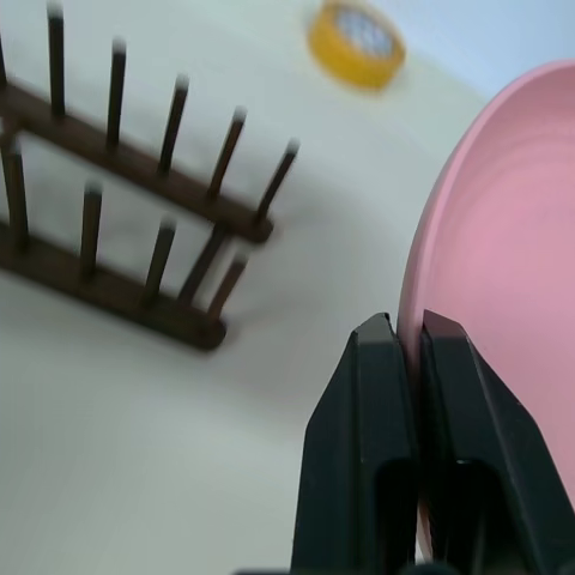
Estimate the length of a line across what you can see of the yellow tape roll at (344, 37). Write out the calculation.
Physical span: about 10.3 cm
Edge pixels: (315, 20), (397, 69)
Apparent span = sqrt((397 - 315)^2 + (69 - 20)^2) = 96 px
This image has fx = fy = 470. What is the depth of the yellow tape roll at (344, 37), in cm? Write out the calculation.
Distance from the camera = focal length * physical span / apparent span = 470 * 10.3 / 96 = 50.4 cm
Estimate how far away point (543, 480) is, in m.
0.062
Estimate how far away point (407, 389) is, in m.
0.072
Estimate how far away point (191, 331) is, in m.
0.289
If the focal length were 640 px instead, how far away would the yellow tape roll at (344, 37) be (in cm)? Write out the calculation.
Distance from the camera = focal length * physical span / apparent span = 640 * 10.3 / 96 = 68.7 cm
